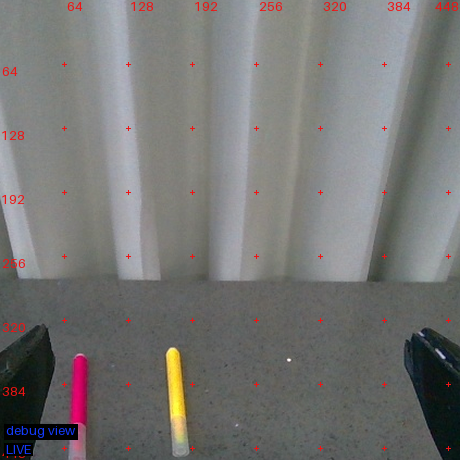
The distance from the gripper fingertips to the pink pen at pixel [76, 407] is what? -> 37.5 cm
